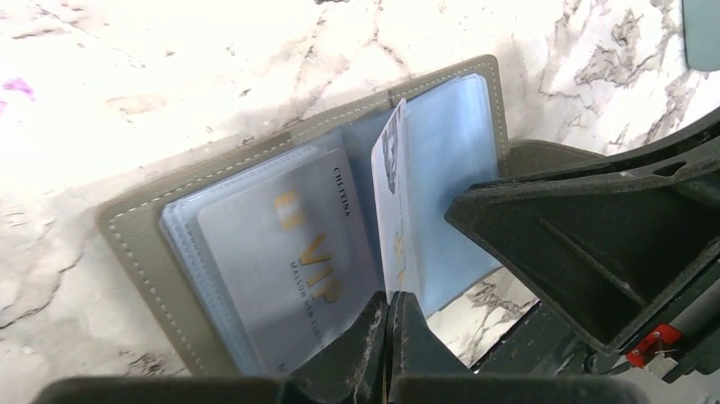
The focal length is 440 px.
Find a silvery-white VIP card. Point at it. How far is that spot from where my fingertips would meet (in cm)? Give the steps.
Where the fingertips would meet: at (394, 301), depth: about 14.9 cm
Silvery-white VIP card: at (282, 230), depth: about 14.3 cm
Ahead = object depth - fingertip depth = 14.3 - 14.9 = -0.6 cm
Right of the fingertips: about -3.7 cm
Down from the fingertips: about -2.4 cm
Total distance = sqrt(ahead^2 + right^2 + down^2) = sqrt((-0.6)^2 + (-3.7)^2 + (-2.4)^2) = 4.5 cm
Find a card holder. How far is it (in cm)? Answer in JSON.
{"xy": [149, 221], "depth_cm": 11.9}
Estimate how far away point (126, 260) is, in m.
0.119
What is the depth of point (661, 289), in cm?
14.0
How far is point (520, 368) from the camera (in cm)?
28.0
